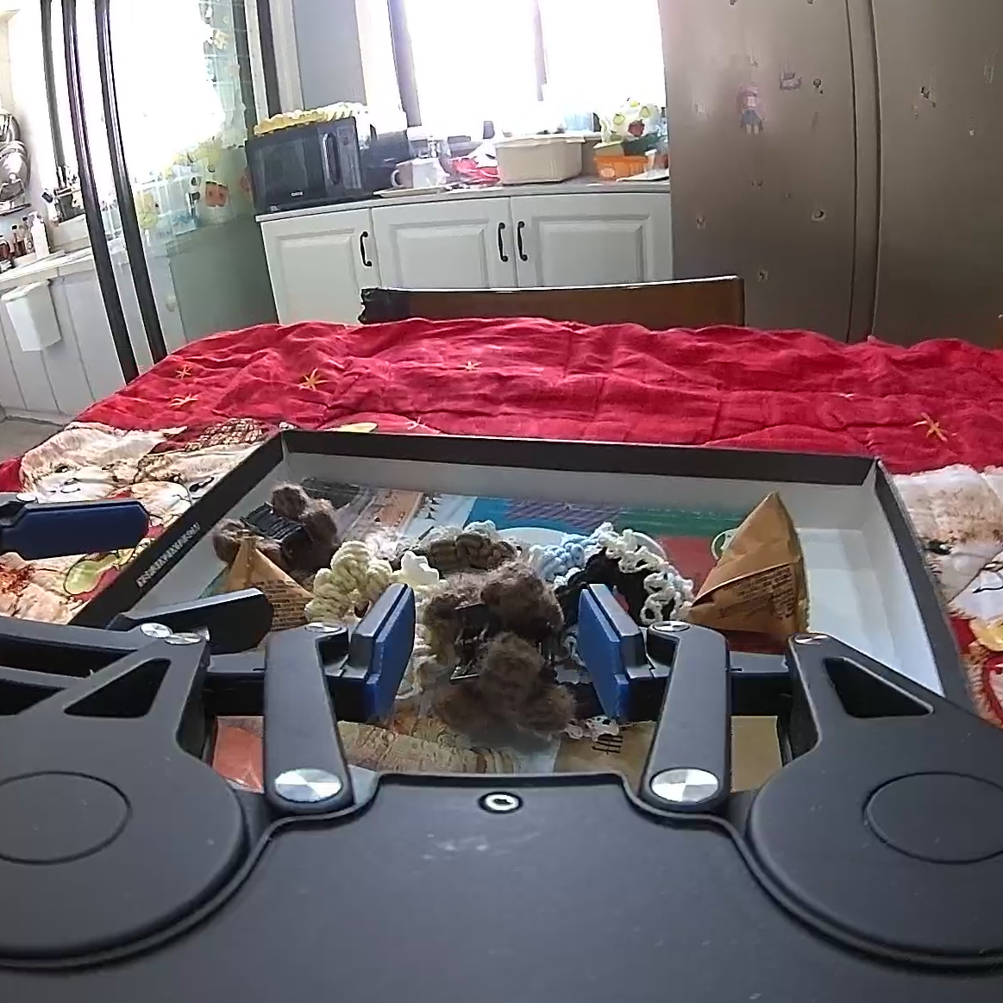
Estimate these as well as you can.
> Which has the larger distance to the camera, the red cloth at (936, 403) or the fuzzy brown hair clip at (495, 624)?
the red cloth
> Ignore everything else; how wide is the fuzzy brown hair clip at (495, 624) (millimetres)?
approx. 38 mm
